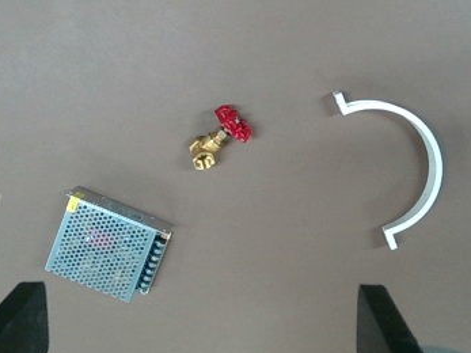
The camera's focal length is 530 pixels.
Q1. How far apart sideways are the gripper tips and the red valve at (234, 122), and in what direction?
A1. 0.3 inches to the right

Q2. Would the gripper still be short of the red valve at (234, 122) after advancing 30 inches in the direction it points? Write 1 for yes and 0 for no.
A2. 0

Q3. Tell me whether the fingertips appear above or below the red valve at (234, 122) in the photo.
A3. below

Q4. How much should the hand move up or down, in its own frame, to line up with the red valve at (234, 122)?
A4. 0.5 inches up

